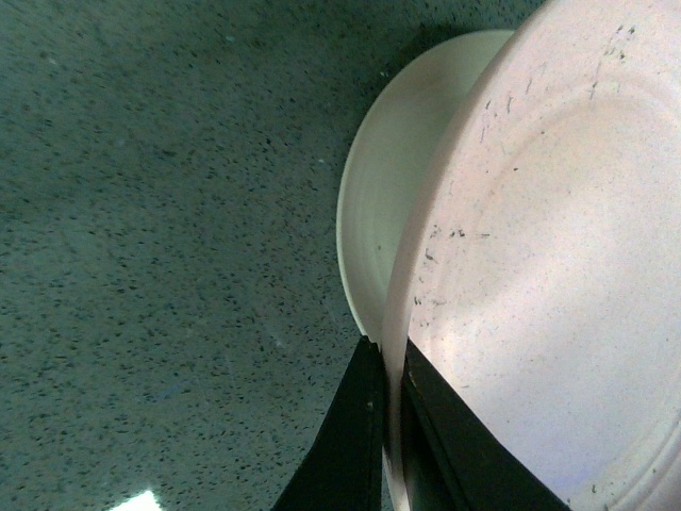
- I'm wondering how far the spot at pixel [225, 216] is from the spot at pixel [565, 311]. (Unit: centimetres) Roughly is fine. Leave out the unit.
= 16
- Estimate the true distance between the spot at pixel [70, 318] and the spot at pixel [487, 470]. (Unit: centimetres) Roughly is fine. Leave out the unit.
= 20
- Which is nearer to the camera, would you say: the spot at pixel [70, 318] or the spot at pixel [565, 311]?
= spot at pixel [565, 311]
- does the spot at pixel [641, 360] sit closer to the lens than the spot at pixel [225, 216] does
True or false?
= True
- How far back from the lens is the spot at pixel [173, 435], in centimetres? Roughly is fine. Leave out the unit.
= 21
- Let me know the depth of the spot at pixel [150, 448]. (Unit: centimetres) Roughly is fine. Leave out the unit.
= 21
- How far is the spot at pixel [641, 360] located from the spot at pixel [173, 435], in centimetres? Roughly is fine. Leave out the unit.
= 21
